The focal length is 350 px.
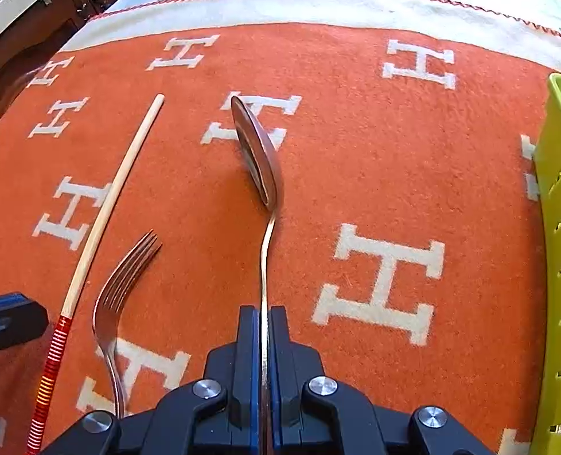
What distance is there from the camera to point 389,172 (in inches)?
6.29

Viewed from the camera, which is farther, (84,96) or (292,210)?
(84,96)

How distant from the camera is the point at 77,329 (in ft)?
0.474

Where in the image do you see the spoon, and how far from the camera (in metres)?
(258, 153), 0.154 metres

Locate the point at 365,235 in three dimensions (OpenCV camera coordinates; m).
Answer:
(0.036, 0.003, 0.146)

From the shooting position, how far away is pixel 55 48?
40.1cm

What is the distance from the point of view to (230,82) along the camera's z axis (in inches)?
8.33

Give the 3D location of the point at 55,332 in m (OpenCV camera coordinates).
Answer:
(-0.113, 0.053, 0.145)

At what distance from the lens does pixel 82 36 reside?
316 mm

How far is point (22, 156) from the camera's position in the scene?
223 mm

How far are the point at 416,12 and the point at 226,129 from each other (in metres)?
0.188

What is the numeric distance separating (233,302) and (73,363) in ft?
0.280

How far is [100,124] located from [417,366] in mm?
240

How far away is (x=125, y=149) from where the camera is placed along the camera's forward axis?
0.650 feet

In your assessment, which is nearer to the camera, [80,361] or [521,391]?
[521,391]

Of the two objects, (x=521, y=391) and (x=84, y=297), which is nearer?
(x=521, y=391)

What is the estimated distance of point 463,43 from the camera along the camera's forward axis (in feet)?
0.668

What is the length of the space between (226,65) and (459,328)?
0.693ft
